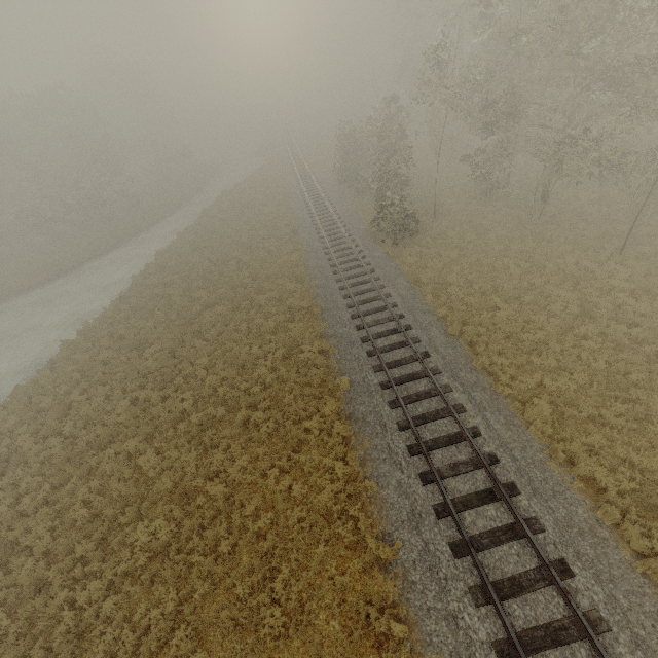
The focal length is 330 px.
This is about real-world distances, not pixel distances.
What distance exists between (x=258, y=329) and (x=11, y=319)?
2454cm

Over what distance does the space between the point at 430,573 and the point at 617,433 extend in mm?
7784

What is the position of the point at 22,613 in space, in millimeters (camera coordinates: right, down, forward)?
(-9372, 8681, 10047)

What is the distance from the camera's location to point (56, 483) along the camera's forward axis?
13188mm

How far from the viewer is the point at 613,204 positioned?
21.7m

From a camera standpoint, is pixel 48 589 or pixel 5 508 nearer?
pixel 48 589

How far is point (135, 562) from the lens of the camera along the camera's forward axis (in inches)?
422

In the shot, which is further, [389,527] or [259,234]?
[259,234]

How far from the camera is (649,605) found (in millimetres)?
7355

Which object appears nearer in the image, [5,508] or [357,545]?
[357,545]

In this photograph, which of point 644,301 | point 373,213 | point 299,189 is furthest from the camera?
point 299,189

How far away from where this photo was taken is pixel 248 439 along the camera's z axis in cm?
1345

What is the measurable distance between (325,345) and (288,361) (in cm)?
202

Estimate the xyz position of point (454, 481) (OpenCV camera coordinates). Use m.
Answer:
(3.83, 4.64, 10.00)

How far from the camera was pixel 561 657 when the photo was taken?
6.91 m

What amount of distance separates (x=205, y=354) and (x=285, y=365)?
512cm

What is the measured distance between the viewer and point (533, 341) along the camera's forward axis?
1426cm

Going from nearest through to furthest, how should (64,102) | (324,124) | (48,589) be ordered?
(48,589)
(64,102)
(324,124)

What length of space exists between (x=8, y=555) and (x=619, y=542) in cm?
1905

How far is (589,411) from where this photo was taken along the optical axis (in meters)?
11.2

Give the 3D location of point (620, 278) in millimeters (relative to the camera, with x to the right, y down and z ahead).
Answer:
(14092, -2460, 15906)

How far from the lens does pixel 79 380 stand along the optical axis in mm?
18672
